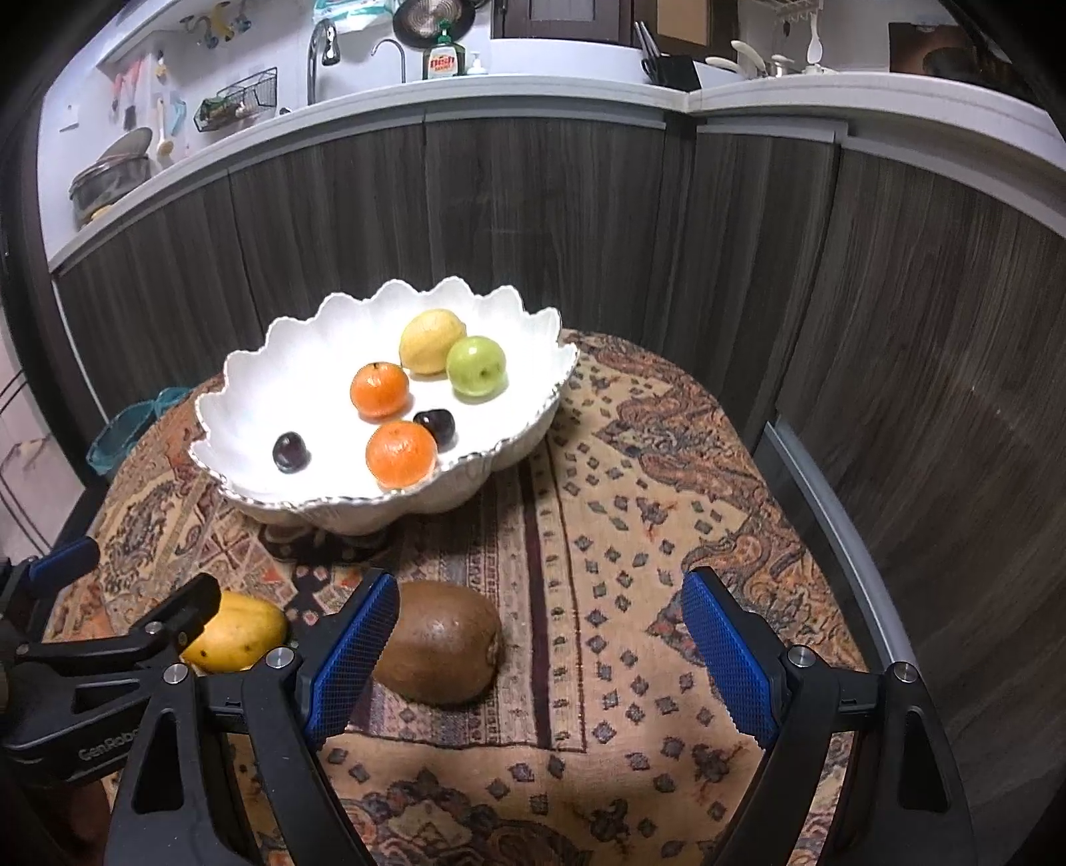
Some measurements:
To centre the dark grape near x=290, y=452 in the photo, should the dark grape near x=290, y=452 be slid right or left, as seen from the camera?
A: right
B: left
A

With image rows numbered from the top starting at zero, is the row number of the brown kiwi larger than that of the dark grape near x=290, y=452?
A: no
B: yes
B

If a vertical line swept across the image from left to right, which would it hit last: the dark grape near x=290, y=452 or the green apple?
A: the dark grape
B: the green apple
B

